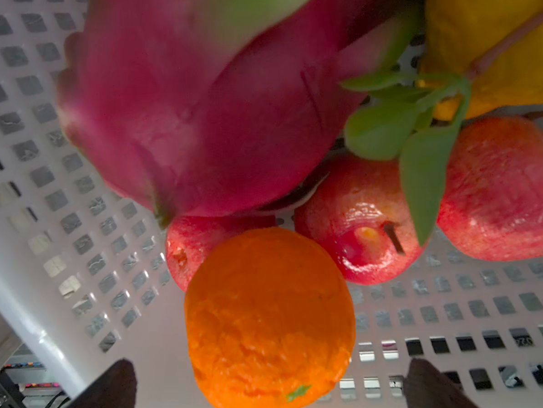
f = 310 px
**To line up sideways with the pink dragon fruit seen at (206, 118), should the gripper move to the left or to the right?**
left

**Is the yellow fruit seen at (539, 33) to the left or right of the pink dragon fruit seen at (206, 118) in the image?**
right

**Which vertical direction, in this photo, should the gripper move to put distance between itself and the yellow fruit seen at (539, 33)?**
down

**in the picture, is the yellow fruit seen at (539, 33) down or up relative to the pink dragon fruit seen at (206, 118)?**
up

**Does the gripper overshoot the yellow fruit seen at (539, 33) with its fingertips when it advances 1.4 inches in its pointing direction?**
yes

